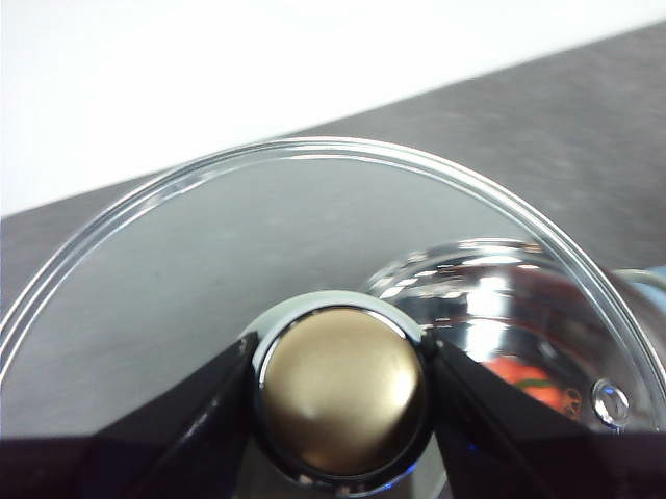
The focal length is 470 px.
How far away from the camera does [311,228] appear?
25.37 inches

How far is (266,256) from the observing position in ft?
2.032

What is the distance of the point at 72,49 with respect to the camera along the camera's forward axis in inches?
24.56

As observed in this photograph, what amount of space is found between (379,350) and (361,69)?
0.727 m

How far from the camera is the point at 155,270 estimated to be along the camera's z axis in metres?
0.627

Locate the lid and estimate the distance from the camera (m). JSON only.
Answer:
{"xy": [209, 261], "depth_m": 0.625}

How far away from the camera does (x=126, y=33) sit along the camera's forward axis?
2.067 feet

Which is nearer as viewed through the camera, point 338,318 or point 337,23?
point 338,318

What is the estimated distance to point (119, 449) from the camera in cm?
6.2

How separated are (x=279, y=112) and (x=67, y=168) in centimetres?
33.8

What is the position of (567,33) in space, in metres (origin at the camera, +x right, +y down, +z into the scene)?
(0.393, -0.376, 0.823)

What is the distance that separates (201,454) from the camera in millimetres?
88

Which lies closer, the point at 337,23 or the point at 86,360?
the point at 86,360

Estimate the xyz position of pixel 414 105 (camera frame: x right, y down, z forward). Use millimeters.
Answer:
(126, -249, 811)

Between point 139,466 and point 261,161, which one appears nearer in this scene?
point 139,466

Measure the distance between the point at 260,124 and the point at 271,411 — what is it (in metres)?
0.724

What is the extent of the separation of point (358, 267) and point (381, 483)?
1.597 feet

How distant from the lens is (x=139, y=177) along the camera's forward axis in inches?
30.49
